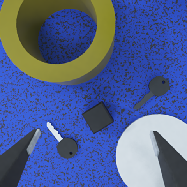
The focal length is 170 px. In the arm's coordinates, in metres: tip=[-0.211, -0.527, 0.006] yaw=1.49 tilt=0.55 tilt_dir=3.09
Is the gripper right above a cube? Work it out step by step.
Cube: at (98, 117)
Spot straight below the gripper: (98, 122)
Error right in the image: about -0.001 m
Error up in the image: about 0.004 m
Image right, in the arm's axes = (cos(yaw), sin(yaw)) = (cos(1.49), sin(1.49)) = (0.081, 0.997)
Image up, in the arm's axes = (-sin(yaw), cos(yaw)) = (-0.997, 0.081)
Move = error right * image right + error up * image up = -0.001 * (0.081, 0.997) + 0.004 * (-0.997, 0.081) = (-0.004, -0.001) m
Target = tip + move = (-0.211, -0.527) + (-0.004, -0.001) = (-0.215, -0.528) m
Distance to move = sqrt((-0.004)^2 + (-0.001)^2) = 0.004 m
Lined up (within 0.02 m)? 0.004 < 0.02, so yes
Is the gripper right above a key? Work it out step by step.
Key: at (64, 144)
Spot straight below the gripper: (98, 122)
Error right in the image: about -0.042 m
Error up in the image: about -0.029 m
Image right, in the arm's axes = (cos(yaw), sin(yaw)) = (cos(1.49), sin(1.49)) = (0.081, 0.997)
Image up, in the arm's axes = (-sin(yaw), cos(yaw)) = (-0.997, 0.081)
Move = error right * image right + error up * image up = -0.042 * (0.081, 0.997) + (-0.029) * (-0.997, 0.081) = (0.026, -0.044) m
Target = tip + move = (-0.211, -0.527) + (0.026, -0.044) = (-0.185, -0.571) m
Distance to move = sqrt(0.026^2 + (-0.044)^2) = 0.051 m
Lined up (within 0.02 m)? 0.051 >= 0.02, so no
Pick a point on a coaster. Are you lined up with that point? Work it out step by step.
Coaster: at (141, 152)
Spot straight below the gripper: (98, 122)
Error right in the image: about 0.048 m
Error up in the image: about -0.038 m
Image right, in the arm's axes = (cos(yaw), sin(yaw)) = (cos(1.49), sin(1.49)) = (0.081, 0.997)
Image up, in the arm's axes = (-sin(yaw), cos(yaw)) = (-0.997, 0.081)
Move = error right * image right + error up * image up = 0.048 * (0.081, 0.997) + (-0.038) * (-0.997, 0.081) = (0.042, 0.045) m
Target = tip + move = (-0.211, -0.527) + (0.042, 0.045) = (-0.169, -0.482) m
Distance to move = sqrt(0.042^2 + 0.045^2) = 0.062 m
Lined up (within 0.02 m)? 0.062 >= 0.02, so no
